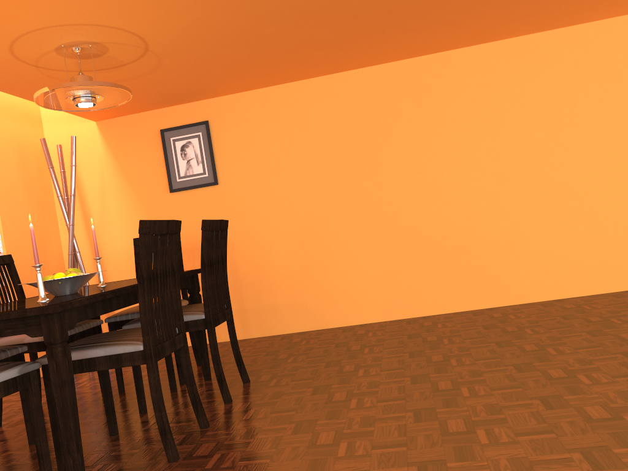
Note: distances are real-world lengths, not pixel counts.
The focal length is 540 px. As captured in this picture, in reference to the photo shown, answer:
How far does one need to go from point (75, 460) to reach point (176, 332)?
53 centimetres

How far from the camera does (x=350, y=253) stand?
3715 mm

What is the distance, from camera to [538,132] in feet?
11.5

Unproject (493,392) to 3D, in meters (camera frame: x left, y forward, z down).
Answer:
(-0.65, 1.96, 0.57)

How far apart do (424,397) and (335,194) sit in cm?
193

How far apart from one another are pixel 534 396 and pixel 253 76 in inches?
99.4

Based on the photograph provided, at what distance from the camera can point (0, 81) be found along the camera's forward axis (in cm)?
287

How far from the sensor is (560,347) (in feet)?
7.90

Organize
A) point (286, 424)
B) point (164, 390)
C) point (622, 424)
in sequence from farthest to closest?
1. point (164, 390)
2. point (286, 424)
3. point (622, 424)

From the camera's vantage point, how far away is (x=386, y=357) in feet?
8.87

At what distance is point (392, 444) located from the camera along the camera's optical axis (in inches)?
65.0

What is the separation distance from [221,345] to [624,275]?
8.75 feet

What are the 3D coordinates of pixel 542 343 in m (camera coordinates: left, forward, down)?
(-1.06, 2.53, 0.50)

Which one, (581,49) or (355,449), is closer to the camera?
(355,449)

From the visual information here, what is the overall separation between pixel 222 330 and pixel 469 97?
7.61ft

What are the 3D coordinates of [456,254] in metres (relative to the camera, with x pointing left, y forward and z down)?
(-0.95, 3.61, 0.13)

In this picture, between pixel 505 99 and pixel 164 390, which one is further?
pixel 505 99

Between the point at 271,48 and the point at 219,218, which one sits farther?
the point at 219,218

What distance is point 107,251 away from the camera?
3.99 metres

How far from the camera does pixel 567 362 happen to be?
2.18 meters

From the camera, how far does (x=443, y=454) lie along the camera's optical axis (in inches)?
60.1

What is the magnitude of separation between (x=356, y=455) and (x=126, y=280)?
164 centimetres

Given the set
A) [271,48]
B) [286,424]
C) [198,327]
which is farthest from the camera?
[271,48]
